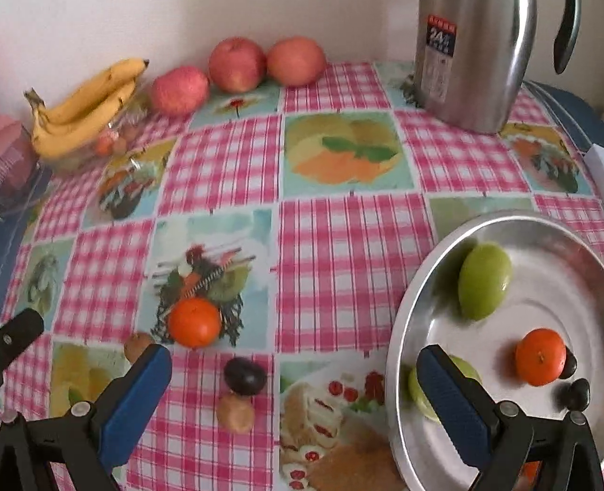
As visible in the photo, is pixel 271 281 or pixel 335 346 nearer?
pixel 335 346

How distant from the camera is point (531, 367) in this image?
5.11 inches

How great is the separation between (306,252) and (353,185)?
0.240 feet

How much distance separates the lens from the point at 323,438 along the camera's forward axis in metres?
0.15

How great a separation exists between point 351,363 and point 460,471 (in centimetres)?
11.3

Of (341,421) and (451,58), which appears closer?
(341,421)

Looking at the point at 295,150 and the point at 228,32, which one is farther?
the point at 228,32

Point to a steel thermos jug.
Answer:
(474, 33)

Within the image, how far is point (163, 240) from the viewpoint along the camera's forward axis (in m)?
0.24

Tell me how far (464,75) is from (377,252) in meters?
0.20

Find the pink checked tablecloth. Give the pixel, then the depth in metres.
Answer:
(341,241), 0.220 metres

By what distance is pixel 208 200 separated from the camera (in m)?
0.26

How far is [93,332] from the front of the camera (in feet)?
0.69

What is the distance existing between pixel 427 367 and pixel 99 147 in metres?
0.43

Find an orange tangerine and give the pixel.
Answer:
(540, 357)

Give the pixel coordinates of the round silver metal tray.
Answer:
[586,241]

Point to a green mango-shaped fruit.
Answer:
(483, 280)

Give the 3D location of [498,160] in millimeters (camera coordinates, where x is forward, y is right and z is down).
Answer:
(238, 200, -89)

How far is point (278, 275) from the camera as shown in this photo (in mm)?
213

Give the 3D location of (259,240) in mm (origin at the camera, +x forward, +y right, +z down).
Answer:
(230, -34, -4)

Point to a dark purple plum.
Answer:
(244, 376)

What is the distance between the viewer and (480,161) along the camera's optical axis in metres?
0.24

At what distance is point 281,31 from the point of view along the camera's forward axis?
31.7 centimetres
